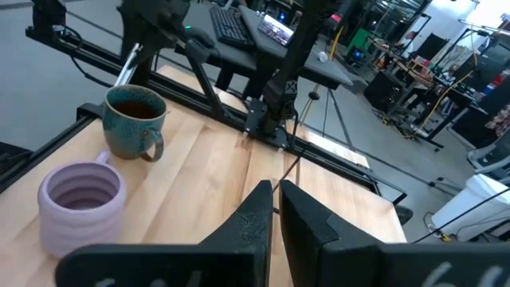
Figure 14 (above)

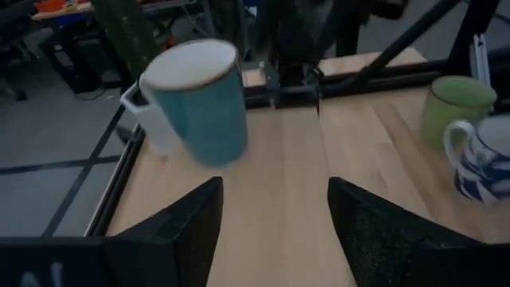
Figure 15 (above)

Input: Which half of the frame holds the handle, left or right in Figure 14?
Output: left
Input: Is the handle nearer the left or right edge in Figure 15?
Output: right
